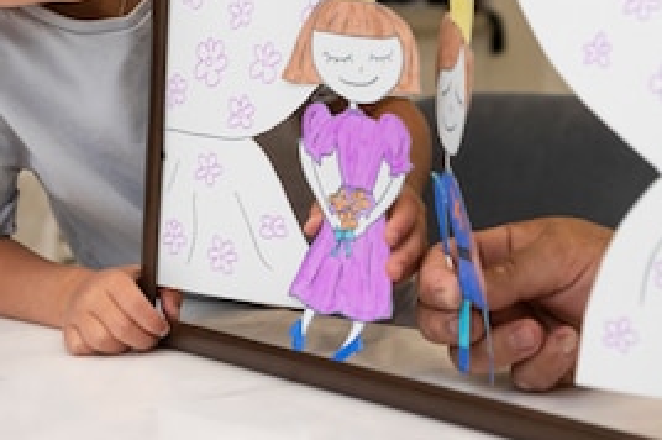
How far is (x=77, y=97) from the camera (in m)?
0.97

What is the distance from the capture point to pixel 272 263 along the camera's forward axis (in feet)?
2.26

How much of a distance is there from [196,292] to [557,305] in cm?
21

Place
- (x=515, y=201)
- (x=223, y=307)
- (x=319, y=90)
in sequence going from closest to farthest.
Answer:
(x=319, y=90) → (x=223, y=307) → (x=515, y=201)

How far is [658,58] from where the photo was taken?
52cm

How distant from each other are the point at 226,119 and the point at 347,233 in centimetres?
10

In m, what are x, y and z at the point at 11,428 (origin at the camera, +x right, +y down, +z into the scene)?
(-0.15, 0.10, 0.63)

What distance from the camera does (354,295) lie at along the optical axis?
0.65 meters

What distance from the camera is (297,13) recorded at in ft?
2.16

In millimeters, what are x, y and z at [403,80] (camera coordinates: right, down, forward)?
(34, -65, 611)

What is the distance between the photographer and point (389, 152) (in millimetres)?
624

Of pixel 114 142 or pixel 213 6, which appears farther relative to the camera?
pixel 114 142

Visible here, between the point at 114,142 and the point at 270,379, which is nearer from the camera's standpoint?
the point at 270,379

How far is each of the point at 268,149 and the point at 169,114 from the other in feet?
0.27

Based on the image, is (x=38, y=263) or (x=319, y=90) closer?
(x=319, y=90)

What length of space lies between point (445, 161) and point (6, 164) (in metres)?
0.49

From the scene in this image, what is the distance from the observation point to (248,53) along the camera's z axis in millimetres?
686

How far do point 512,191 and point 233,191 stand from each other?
31 centimetres

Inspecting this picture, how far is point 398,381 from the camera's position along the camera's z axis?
0.63 m

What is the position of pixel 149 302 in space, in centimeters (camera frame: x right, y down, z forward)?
(-10, 5, 75)

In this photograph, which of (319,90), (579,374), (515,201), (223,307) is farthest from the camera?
(515,201)

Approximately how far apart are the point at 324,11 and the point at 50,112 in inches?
15.5

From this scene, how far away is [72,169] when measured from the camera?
99 centimetres
